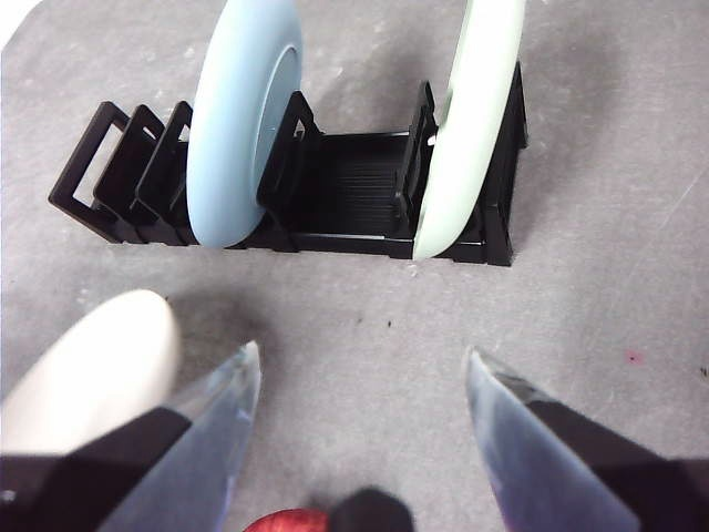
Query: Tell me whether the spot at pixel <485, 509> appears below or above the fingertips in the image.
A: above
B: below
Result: B
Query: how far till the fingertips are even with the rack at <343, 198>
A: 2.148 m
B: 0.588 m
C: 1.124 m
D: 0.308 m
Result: D
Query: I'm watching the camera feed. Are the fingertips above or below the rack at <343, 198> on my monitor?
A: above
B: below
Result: B
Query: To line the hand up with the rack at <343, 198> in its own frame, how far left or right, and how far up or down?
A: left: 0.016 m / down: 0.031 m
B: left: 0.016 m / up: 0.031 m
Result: A
